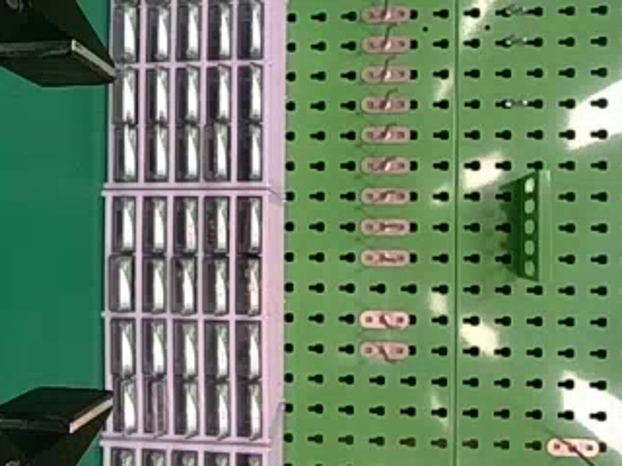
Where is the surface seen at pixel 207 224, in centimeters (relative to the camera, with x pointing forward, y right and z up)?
(55.1, -13.6, 1.1)

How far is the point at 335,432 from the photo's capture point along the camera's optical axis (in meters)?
0.68

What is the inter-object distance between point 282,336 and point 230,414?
16.6 centimetres

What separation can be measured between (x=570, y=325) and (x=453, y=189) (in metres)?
0.29

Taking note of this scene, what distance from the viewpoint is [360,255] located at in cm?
68.3

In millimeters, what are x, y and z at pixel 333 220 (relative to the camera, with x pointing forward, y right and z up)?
(689, 37, 20)

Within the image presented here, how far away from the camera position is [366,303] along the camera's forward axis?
0.68 meters

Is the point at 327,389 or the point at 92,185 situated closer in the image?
the point at 92,185

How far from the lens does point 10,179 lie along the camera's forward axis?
0.41 m

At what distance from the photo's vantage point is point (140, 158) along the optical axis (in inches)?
21.98

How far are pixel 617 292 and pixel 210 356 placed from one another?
626 millimetres

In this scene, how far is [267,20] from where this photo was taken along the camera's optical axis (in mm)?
557

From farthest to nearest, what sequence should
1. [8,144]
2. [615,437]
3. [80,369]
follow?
[615,437] > [80,369] > [8,144]

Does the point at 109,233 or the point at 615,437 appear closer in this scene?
the point at 109,233

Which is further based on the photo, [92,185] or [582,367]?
[582,367]

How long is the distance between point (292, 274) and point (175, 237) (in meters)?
0.21

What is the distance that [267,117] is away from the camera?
0.55 meters

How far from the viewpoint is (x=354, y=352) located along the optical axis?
2.236 ft

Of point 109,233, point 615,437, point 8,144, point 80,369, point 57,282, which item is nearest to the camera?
point 8,144

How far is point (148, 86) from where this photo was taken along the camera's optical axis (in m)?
0.56

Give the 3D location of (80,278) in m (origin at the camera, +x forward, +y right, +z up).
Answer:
(0.516, -0.283, -0.056)

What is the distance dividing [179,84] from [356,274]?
38.5 centimetres

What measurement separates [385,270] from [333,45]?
0.38m
